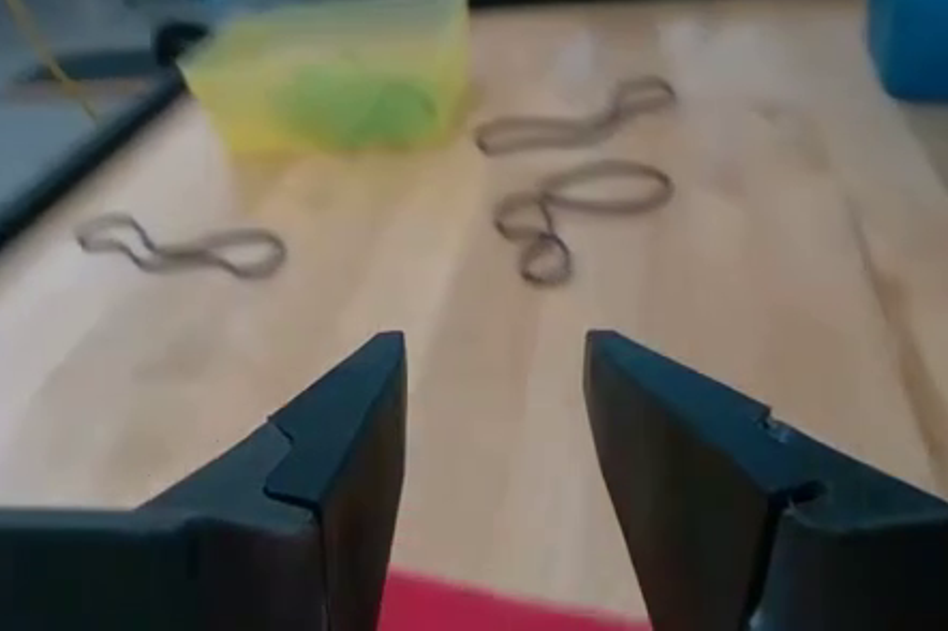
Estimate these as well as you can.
- Moving the gripper 200mm ahead, are its fingertips carried past the shallow yellow plastic basket at x=331, y=74? Write 1 for yes and 0 for no.
- 0
- Is the gripper on the left-hand side of the shallow yellow plastic basket at x=331, y=74? Write 1 for yes and 0 for no.
- 0
